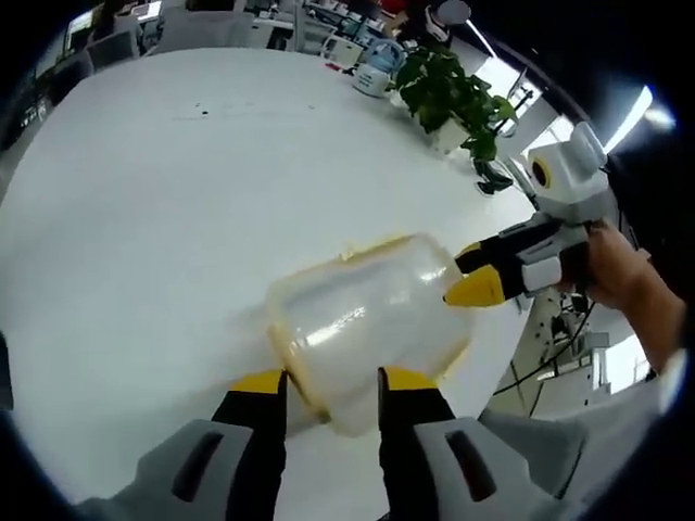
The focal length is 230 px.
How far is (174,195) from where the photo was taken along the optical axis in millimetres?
191

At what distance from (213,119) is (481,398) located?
577 millimetres

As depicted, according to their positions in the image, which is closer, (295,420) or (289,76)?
(295,420)

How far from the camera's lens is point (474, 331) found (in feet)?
0.953

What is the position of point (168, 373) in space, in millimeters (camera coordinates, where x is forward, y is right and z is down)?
(125, -136, 87)

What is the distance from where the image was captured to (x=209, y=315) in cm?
16.4

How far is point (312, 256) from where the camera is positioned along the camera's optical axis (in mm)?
232

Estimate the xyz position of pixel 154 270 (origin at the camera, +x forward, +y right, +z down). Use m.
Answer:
(0.154, -0.167, 0.007)

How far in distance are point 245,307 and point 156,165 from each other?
21.5cm

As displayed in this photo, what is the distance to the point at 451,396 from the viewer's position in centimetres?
22.3

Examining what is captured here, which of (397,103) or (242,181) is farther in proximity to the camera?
(397,103)

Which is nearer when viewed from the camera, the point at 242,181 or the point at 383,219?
the point at 242,181

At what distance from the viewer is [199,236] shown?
188mm

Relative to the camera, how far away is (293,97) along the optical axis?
38.8cm

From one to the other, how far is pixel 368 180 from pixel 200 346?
310 mm

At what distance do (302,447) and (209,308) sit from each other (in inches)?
5.52

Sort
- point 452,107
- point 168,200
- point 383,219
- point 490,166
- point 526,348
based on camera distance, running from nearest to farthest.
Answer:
point 168,200, point 383,219, point 452,107, point 490,166, point 526,348

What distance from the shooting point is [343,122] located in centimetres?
40.8

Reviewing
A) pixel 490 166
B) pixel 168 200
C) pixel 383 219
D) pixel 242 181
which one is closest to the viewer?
pixel 168 200

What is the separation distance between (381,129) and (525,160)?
552.2 centimetres

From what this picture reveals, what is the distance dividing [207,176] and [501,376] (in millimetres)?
508

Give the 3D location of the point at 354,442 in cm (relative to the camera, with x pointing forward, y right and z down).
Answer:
(16.0, 1.0, 16.1)

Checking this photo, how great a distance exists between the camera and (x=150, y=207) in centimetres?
17.2
